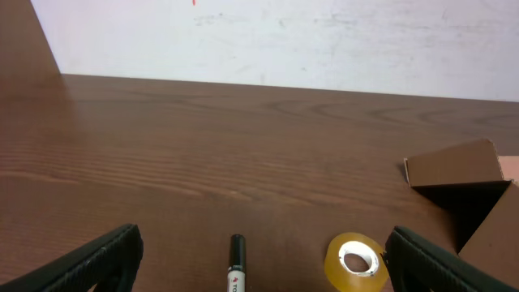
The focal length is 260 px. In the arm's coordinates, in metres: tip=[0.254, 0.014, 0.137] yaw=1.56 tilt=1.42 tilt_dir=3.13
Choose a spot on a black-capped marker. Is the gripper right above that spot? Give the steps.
Black-capped marker: pixel (237, 254)
Spot straight below the gripper: below the image
Error right in the image ≈ -0.018 m
Error up in the image ≈ 0.084 m
Image right, in the arm's axes = (cos(yaw), sin(yaw)) = (cos(1.56), sin(1.56)) = (0.011, 1.000)
Image up, in the arm's axes = (-sin(yaw), cos(yaw)) = (-1.000, 0.011)
Move = error right × image right + error up × image up = -0.018 × (0.011, 1.000) + 0.084 × (-1.000, 0.011) = (-0.084, -0.017) m
Goal = tip + move = (0.254, 0.014) + (-0.084, -0.017) = (0.170, -0.003) m
Length of the move = √((-0.084)² + (-0.017)²) = 0.086 m
Lined up (within 0.02 m)? 0.086 ≥ 0.02, so no
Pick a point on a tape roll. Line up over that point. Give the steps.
Tape roll: pixel (352, 243)
Spot straight below the gripper: below the image
Error right in the image ≈ 0.091 m
Error up in the image ≈ 0.094 m
Image right, in the arm's axes = (cos(yaw), sin(yaw)) = (cos(1.56), sin(1.56)) = (0.011, 1.000)
Image up, in the arm's axes = (-sin(yaw), cos(yaw)) = (-1.000, 0.011)
Move = error right × image right + error up × image up = 0.091 × (0.011, 1.000) + 0.094 × (-1.000, 0.011) = (-0.093, 0.092) m
Goal = tip + move = (0.254, 0.014) + (-0.093, 0.092) = (0.161, 0.106) m
Length of the move = √((-0.093)² + 0.092²) = 0.131 m
Already lined up (within 0.02 m)? 0.131 ≥ 0.02, so no
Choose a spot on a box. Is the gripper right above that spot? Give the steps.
Box: pixel (460, 174)
Spot straight below the gripper: below the image
Error right in the image ≈ 0.199 m
Error up in the image ≈ 0.138 m
Image right, in the arm's axes = (cos(yaw), sin(yaw)) = (cos(1.56), sin(1.56)) = (0.011, 1.000)
Image up, in the arm's axes = (-sin(yaw), cos(yaw)) = (-1.000, 0.011)
Move = error right × image right + error up × image up = 0.199 × (0.011, 1.000) + 0.138 × (-1.000, 0.011) = (-0.136, 0.201) m
Goal = tip + move = (0.254, 0.014) + (-0.136, 0.201) = (0.118, 0.215) m
Length of the move = √((-0.136)² + 0.201²) = 0.243 m
Lined up (within 0.02 m)? 0.243 ≥ 0.02, so no
